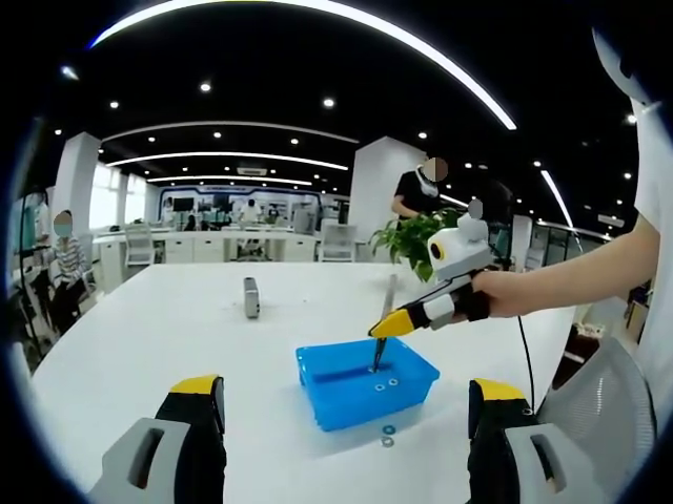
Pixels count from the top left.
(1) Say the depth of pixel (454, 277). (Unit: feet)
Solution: ~0.8ft.
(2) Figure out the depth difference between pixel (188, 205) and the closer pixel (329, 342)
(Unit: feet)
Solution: ~12.2ft.
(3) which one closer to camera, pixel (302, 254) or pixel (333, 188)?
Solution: Pixel (302, 254).
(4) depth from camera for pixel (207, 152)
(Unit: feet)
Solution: ~11.8ft.
